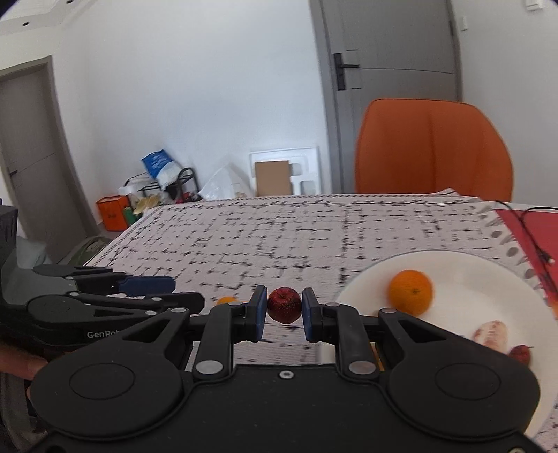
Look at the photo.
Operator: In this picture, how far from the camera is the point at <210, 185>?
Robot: 65.4 in.
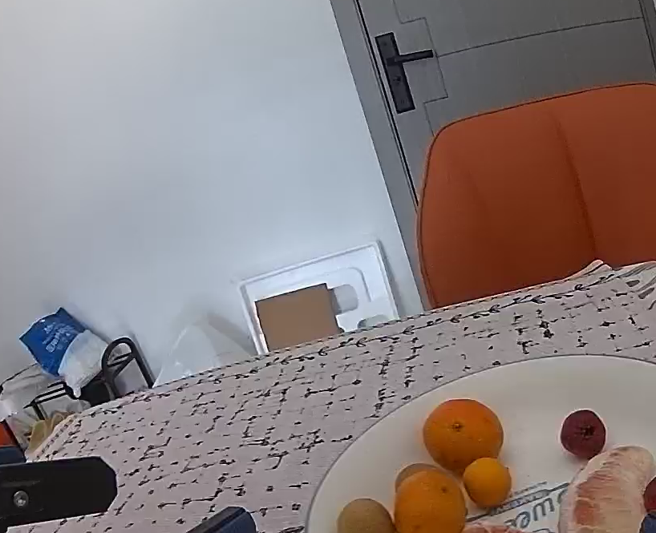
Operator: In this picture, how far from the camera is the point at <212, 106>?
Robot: 70.3 in.
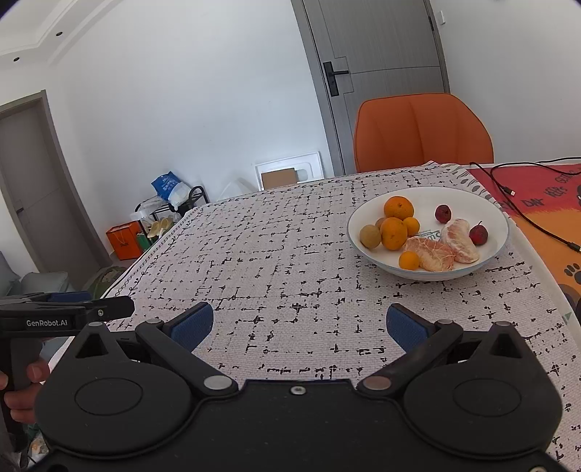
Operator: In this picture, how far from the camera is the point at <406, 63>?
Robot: 53.4 in.
